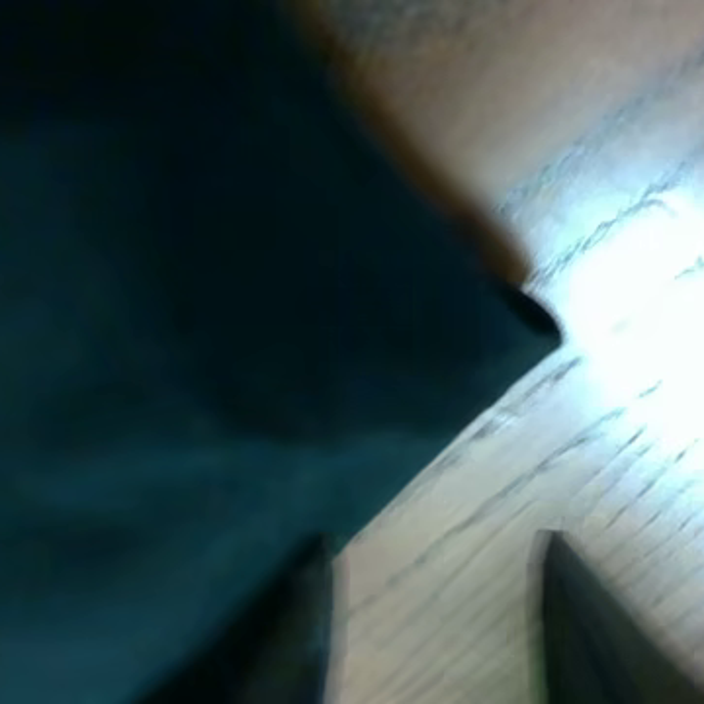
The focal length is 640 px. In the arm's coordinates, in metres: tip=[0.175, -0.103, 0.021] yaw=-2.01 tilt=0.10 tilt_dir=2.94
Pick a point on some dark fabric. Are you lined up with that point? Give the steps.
Dark fabric: pixel (167, 331)
Spot straight below the gripper: (433, 426)
Gap right in the image: about -0.048 m
Gap up in the image: about 0.023 m
Image right, in the arm's axes = (cos(yaw), sin(yaw)) = (cos(-2.01), sin(-2.01)) = (-0.425, -0.905)
Image up, in the arm's axes = (-sin(yaw), cos(yaw)) = (0.905, -0.425)
Move = gap right * image right + gap up * image up = -0.048 * (-0.425, -0.905) + 0.023 * (0.905, -0.425) = (0.041, 0.034) m
Target = tip + move = (0.175, -0.103) + (0.041, 0.034) = (0.216, -0.069) m
Distance to move = sqrt(0.041^2 + 0.034^2) = 0.053 m
Lined up (within 0.02 m)? 0.053 >= 0.02, so no
